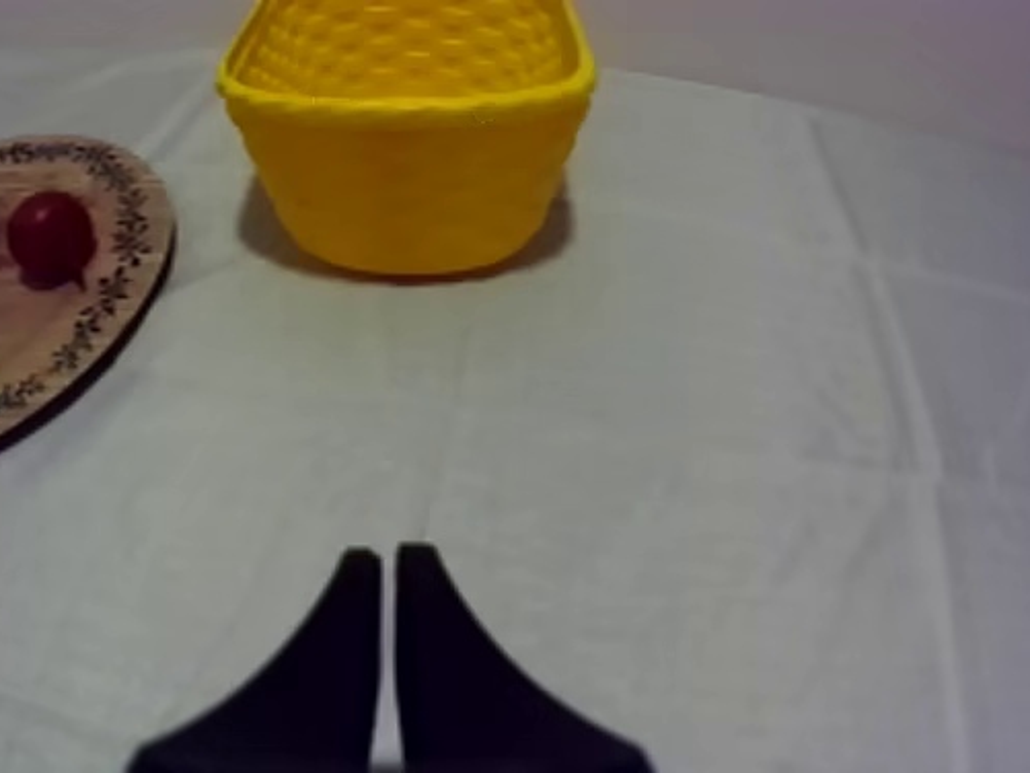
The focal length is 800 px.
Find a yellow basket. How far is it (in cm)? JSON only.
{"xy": [408, 175], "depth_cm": 34.2}
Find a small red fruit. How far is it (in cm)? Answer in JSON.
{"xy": [48, 225], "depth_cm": 37.6}
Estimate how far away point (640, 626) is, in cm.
27.3
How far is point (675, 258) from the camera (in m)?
0.419
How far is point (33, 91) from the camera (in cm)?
56.9
